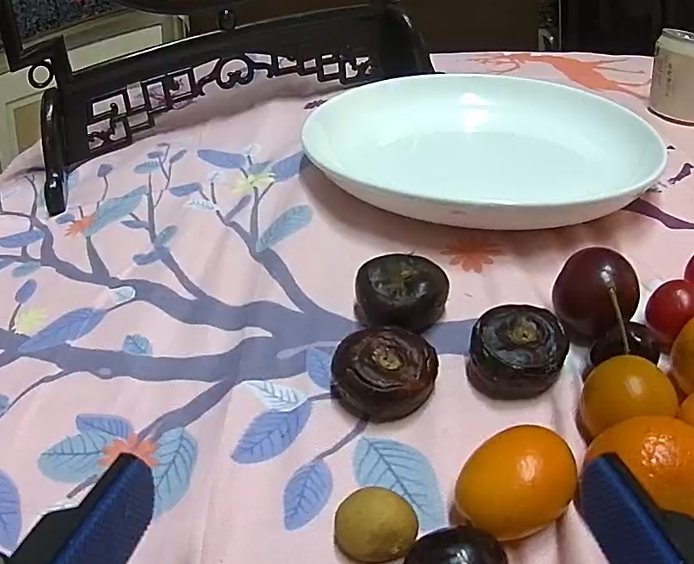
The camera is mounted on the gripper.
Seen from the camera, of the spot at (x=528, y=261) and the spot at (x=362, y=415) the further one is the spot at (x=528, y=261).
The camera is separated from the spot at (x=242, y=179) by 38.2 cm.
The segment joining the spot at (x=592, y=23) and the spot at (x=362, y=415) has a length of 118.8 cm.
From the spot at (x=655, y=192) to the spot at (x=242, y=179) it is 30.1 cm.
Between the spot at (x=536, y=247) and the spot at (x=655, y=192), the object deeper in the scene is the spot at (x=655, y=192).
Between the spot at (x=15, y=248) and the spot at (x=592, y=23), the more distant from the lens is the spot at (x=592, y=23).
